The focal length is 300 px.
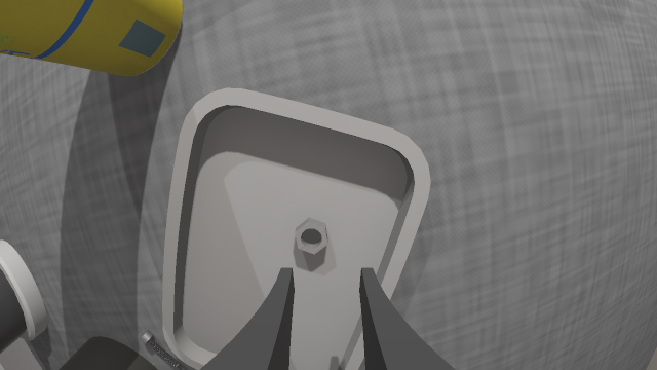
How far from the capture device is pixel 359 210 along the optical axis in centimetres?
12.6

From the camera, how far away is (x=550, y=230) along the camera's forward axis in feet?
0.434

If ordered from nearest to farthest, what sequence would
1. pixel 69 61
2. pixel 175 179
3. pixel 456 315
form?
1. pixel 69 61
2. pixel 175 179
3. pixel 456 315

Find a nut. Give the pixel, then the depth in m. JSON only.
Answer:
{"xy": [309, 245], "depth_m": 0.125}

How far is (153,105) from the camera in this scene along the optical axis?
0.121 metres

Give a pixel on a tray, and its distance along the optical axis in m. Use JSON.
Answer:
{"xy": [258, 214], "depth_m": 0.127}

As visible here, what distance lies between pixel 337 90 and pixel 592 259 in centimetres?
19.6

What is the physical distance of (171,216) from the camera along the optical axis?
0.115 meters

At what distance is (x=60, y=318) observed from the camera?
146 mm

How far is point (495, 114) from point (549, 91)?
0.040m

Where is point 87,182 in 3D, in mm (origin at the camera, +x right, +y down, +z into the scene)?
(-135, -1, 127)

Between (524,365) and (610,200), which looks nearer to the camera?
(610,200)

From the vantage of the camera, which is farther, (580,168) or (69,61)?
(580,168)

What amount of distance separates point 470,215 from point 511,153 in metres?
0.037

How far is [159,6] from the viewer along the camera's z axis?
0.293 feet

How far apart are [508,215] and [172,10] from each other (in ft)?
0.608

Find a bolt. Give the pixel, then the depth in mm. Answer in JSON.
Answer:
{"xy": [157, 347], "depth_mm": 139}

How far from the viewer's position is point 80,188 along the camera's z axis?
128 millimetres

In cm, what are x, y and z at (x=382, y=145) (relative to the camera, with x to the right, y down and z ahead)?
(2.3, -1.7, 12.2)

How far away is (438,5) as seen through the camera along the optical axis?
0.113 m
